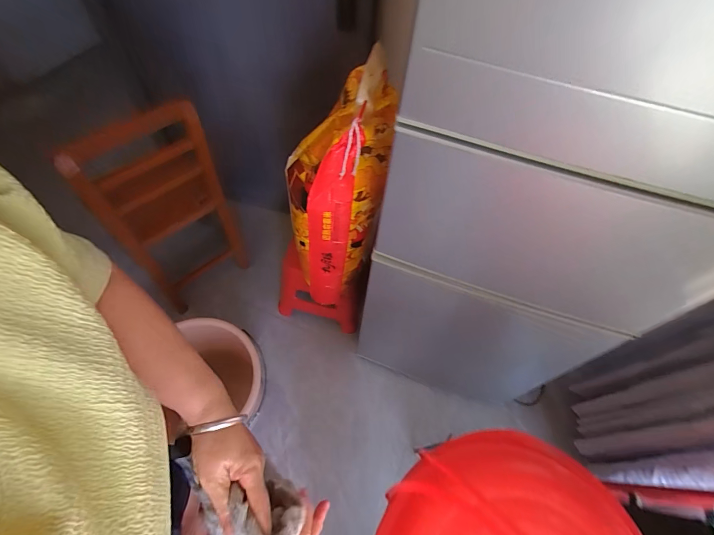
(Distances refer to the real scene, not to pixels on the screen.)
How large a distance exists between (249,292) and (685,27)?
1.399 m

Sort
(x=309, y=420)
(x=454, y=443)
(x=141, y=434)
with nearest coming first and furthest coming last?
(x=141, y=434) → (x=454, y=443) → (x=309, y=420)

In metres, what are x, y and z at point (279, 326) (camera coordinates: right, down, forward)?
(-0.301, 0.230, 1.371)

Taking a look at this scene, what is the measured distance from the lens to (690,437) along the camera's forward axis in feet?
2.489

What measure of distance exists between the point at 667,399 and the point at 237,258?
1.391 meters

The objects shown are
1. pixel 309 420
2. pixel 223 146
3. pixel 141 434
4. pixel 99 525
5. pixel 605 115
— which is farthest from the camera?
pixel 223 146

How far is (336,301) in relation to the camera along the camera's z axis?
41.21 inches

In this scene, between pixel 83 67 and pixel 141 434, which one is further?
pixel 83 67

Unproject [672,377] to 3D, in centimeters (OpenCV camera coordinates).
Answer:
(73.4, 25.6, 82.2)

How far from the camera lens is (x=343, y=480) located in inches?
40.99

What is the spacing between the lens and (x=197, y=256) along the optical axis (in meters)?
1.405

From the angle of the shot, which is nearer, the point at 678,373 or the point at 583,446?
the point at 678,373

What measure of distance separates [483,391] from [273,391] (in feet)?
2.273

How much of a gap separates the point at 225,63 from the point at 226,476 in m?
1.332

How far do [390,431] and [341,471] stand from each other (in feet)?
0.625

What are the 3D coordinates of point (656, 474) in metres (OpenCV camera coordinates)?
(0.702, 0.487, 0.828)

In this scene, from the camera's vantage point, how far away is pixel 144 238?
1.072 m

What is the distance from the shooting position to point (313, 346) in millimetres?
1315

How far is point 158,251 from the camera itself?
54.55 inches

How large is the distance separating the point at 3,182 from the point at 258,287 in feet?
4.047

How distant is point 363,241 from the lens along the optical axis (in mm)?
868

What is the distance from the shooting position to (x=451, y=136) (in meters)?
0.473

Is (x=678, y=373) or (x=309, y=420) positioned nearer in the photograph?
(x=678, y=373)
